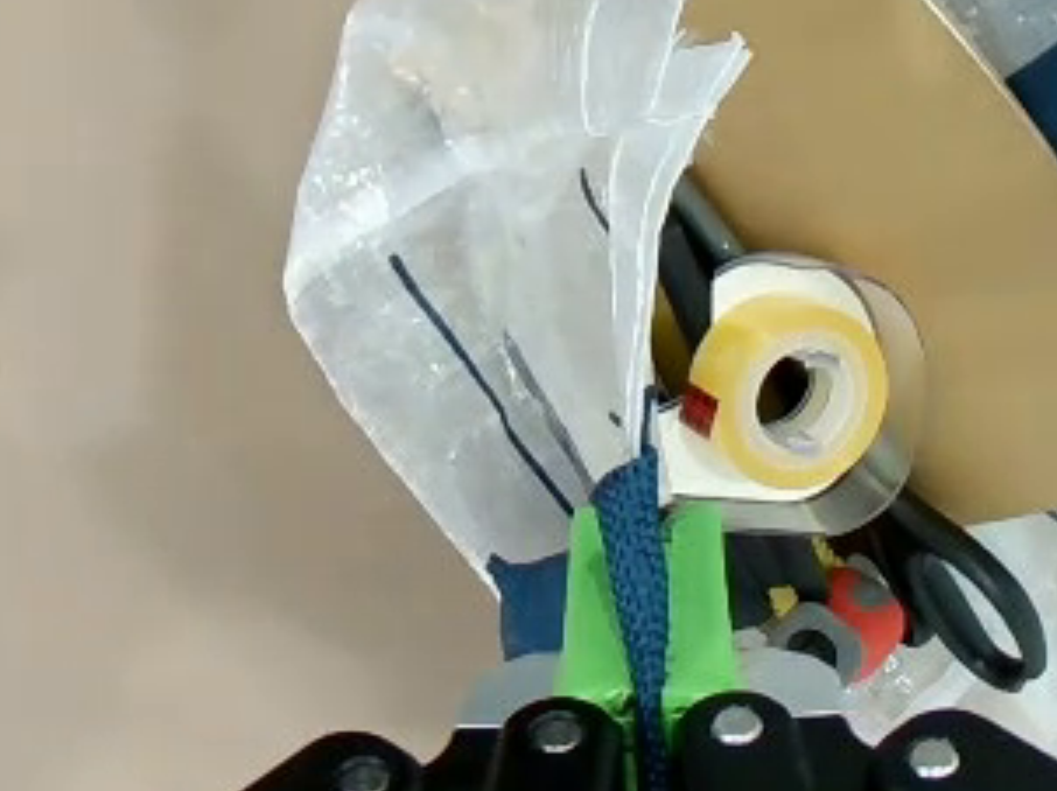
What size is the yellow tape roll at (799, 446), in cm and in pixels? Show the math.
Real span ~ 4.7 cm
Opposite edges: (757, 482), (817, 302)
Span in the image = sqrt((817 - 757)**2 + (482 - 302)**2) = 190 px
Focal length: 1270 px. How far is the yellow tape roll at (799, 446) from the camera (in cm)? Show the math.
Distance from the camera = focal length * real span / span in the image = 1270 * 4.7 / 190 = 31.4 cm
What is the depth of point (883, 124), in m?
0.279
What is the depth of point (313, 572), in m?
0.340
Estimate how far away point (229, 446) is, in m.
0.333
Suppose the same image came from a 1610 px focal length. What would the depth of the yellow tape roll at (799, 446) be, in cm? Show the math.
Distance from the camera = focal length * real span / span in the image = 1610 * 4.7 / 190 = 39.8 cm
